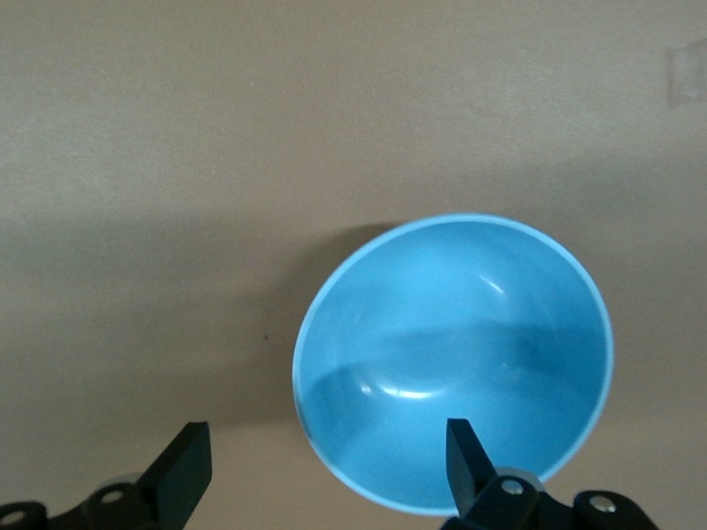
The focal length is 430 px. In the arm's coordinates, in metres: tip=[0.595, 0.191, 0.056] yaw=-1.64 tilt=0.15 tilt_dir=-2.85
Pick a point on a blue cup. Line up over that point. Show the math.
Blue cup: at (462, 315)
Going straight down, the gripper lands at: (330, 391)
Gap right in the picture ≈ 0.069 m
Gap up in the picture ≈ 0.024 m
Picture right, in the arm's axes = (cos(yaw), sin(yaw)) = (cos(-1.64), sin(-1.64)) = (-0.069, -0.998)
Picture up, in the arm's axes = (-sin(yaw), cos(yaw)) = (0.998, -0.069)
Move = gap right · picture right + gap up · picture up = 0.069 · (-0.069, -0.998) + 0.024 · (0.998, -0.069) = (0.019, -0.071) m
New position = tip + move = (0.595, 0.191) + (0.019, -0.071) = (0.614, 0.120) m
Distance to move = √(0.019² + (-0.071)²) = 0.073 m
Lined up already (within 0.02 m)? 0.073 ≥ 0.02, so no
